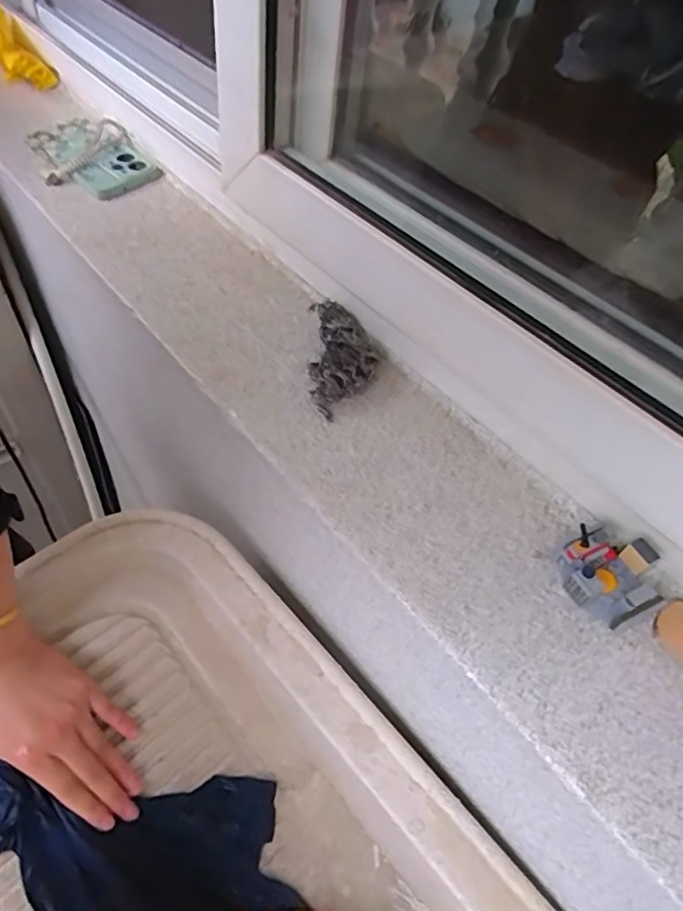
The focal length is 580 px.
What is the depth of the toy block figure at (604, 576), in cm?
35.6
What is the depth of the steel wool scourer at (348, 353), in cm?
46.4
